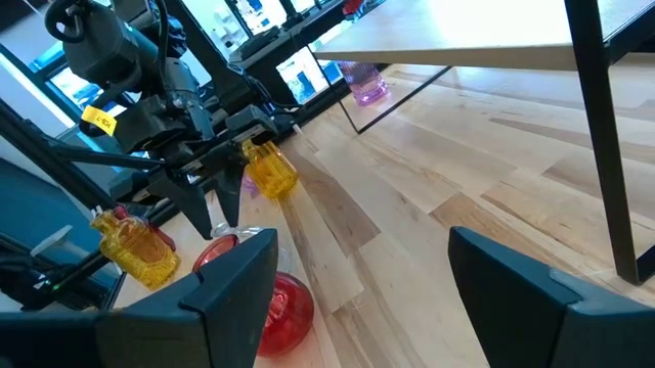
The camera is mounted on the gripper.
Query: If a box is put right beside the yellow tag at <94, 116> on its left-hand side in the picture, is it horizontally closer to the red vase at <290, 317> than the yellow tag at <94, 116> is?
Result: No
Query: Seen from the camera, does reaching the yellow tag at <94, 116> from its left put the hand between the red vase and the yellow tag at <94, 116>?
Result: No
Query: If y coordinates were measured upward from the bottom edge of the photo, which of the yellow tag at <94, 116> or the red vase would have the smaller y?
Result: The red vase
